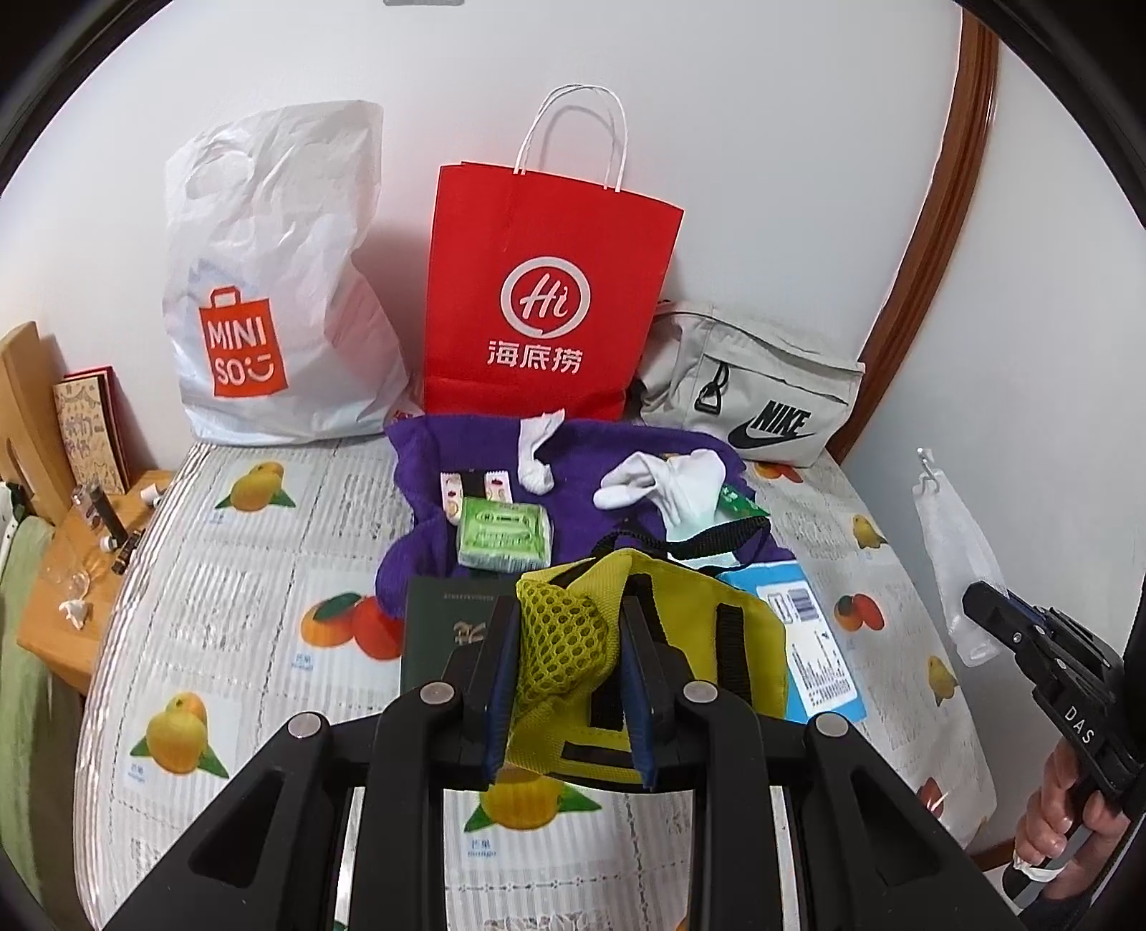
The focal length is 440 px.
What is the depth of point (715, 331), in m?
0.456
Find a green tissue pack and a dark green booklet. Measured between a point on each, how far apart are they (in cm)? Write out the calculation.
Green tissue pack: at (499, 538), depth: about 33.2 cm
Dark green booklet: at (448, 612), depth: about 24.7 cm
Difference in the image plane: about 4.1 cm
Depth difference = 33.2 - 24.7 = 8.5 cm
Straight-line distance = sqrt(difference in the image plane^2 + depth difference^2) = sqrt(4.1^2 + 8.5^2) = 9.4 cm
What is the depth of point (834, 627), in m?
0.378
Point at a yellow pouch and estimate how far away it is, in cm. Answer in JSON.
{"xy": [571, 606], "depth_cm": 10.8}
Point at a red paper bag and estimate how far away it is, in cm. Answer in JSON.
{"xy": [546, 269], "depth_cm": 36.6}
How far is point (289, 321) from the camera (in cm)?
27.4
